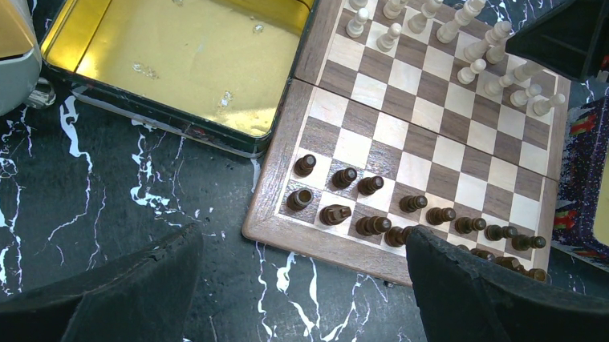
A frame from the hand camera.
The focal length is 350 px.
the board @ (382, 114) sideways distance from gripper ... right by 3in
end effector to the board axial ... 7in
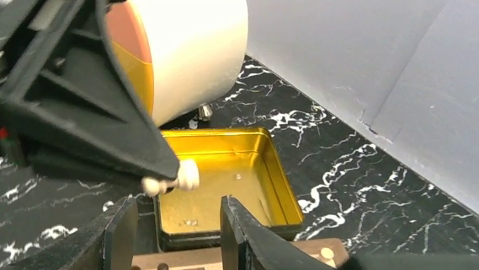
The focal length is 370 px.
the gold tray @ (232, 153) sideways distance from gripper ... right by 3in
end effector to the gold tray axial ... 11in
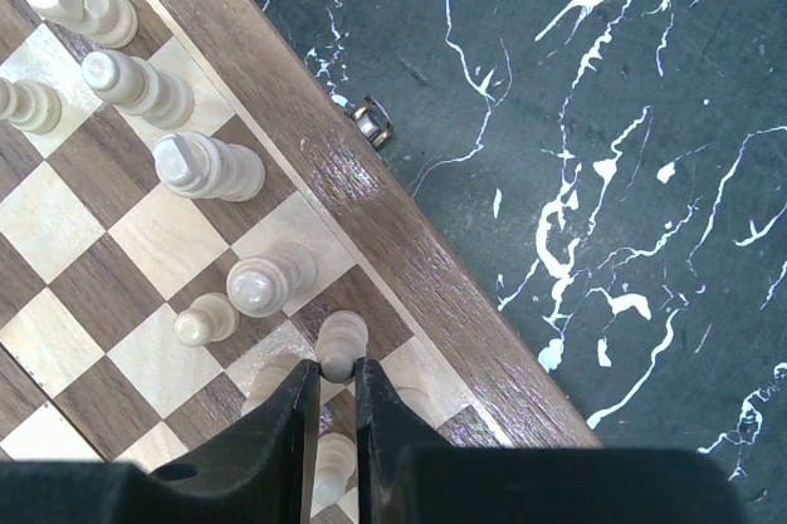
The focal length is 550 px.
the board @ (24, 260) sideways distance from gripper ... left by 4in
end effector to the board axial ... 2in
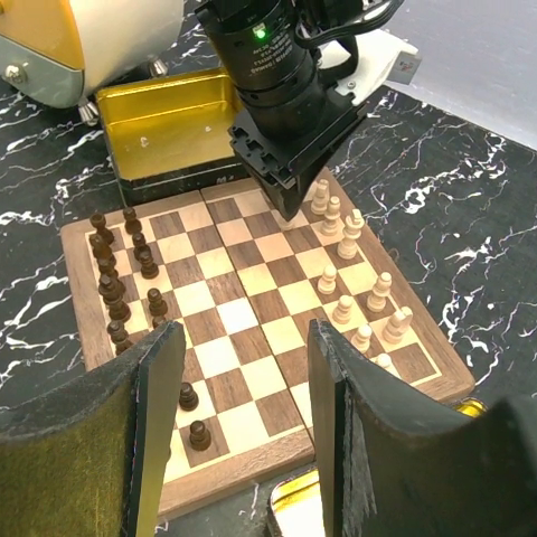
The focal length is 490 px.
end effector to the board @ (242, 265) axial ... 8in
